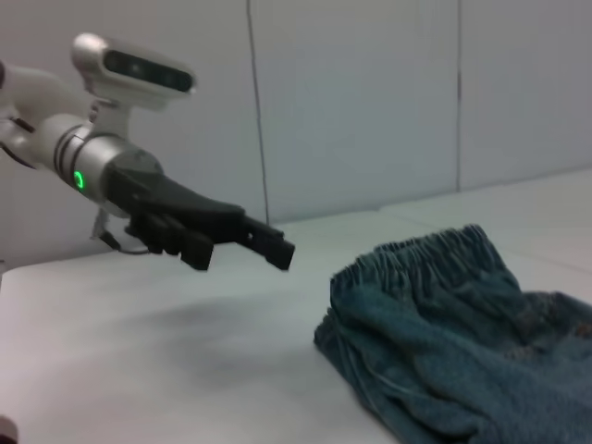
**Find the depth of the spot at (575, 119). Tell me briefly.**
The spot at (575, 119) is at a depth of 111.3 centimetres.

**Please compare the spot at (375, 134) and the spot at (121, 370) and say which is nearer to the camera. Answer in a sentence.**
Between the spot at (375, 134) and the spot at (121, 370), the one more in the foreground is the spot at (121, 370).

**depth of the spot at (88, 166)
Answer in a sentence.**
The distance from the camera to the spot at (88, 166) is 43.7 centimetres.

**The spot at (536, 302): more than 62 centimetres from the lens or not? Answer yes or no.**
No

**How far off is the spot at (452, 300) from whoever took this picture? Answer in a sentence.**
From where the picture was taken, the spot at (452, 300) is about 46.1 centimetres away.

